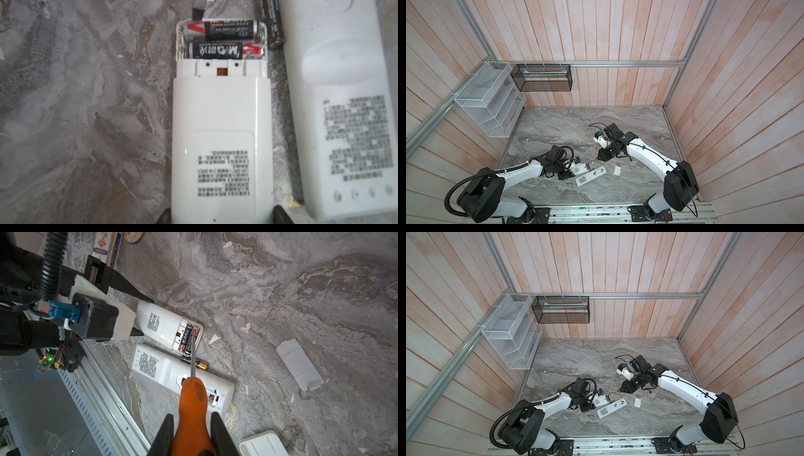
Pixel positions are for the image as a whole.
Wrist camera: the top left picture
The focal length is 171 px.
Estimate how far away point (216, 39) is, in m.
0.096
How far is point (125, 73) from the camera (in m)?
0.107
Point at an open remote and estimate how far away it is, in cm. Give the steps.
Pixel: (221, 125)
Edge pixels: (172, 144), (272, 144)
Size in pixels = 272 − 172 = 100 px
Actual size ≈ 5.2 cm
Distance from the camera = focal length × actual size ÷ size in pixels = 171 × 5.2 ÷ 100 = 8.9 cm
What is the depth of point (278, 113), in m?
0.105
